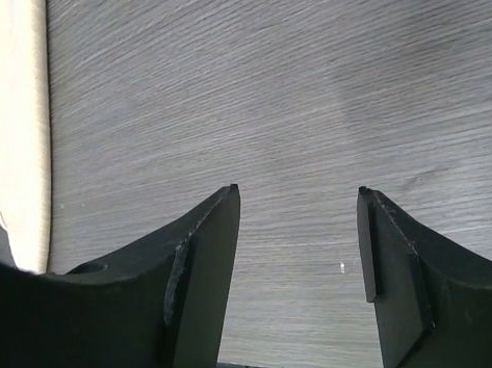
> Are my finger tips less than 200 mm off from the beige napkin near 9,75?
no
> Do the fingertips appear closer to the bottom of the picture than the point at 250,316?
no
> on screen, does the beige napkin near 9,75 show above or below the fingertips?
above
